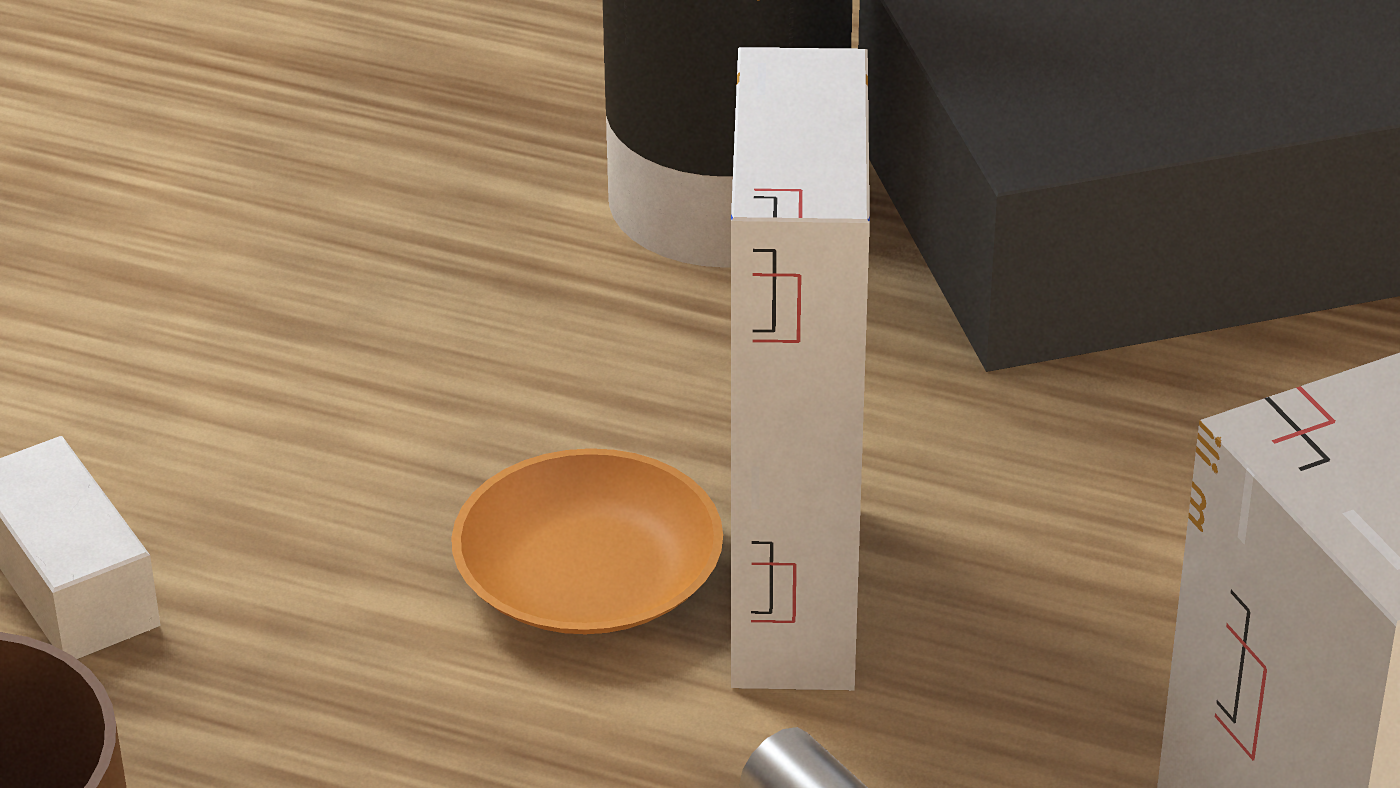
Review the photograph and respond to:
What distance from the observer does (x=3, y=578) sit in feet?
3.533

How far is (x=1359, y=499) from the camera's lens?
0.830 metres

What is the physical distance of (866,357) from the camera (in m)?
1.162

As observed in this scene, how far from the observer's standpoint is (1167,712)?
92.1 cm

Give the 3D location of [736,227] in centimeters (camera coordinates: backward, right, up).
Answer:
(-92.3, 1.0, 4.6)

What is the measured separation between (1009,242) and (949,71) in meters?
0.076

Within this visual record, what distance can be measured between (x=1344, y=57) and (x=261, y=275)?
39.0 cm

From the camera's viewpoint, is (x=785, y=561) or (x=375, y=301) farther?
(x=375, y=301)

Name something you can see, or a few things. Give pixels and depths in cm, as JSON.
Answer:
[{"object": "bowl", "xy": [587, 540], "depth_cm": 108.3}, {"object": "block", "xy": [72, 552], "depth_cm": 103.9}]

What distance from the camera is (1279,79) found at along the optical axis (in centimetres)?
115.8

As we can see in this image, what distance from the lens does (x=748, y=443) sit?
3.190ft

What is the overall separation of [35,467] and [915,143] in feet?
1.087

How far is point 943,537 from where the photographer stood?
1.090 m

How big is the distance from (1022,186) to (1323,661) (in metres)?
0.313

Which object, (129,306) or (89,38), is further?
(89,38)

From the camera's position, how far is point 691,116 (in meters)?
1.163

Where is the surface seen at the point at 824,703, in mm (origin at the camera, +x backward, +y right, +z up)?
(-1031, 38, -95)

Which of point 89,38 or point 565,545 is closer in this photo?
point 565,545
